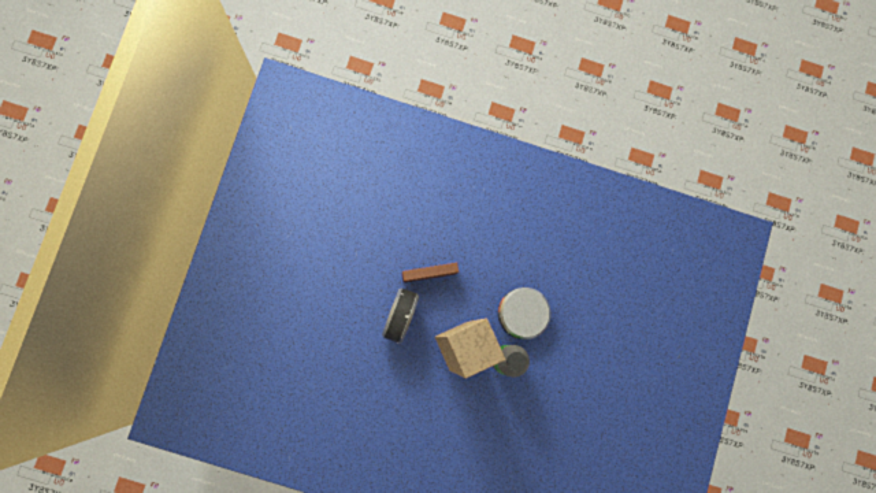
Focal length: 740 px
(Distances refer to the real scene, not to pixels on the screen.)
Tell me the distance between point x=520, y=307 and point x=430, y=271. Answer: 6 in.
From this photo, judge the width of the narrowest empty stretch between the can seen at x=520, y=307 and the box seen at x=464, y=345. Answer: 2 in.
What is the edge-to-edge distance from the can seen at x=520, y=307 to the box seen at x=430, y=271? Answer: 3 in.
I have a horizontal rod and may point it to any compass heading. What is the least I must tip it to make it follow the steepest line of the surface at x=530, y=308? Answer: 0 deg.
